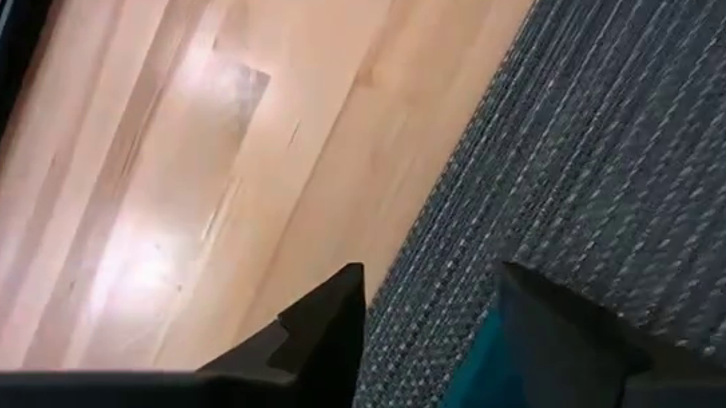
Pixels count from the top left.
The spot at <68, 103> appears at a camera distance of 29.9 cm.
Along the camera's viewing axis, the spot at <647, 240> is 15.4 cm out.
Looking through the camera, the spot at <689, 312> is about 14.7 cm away.
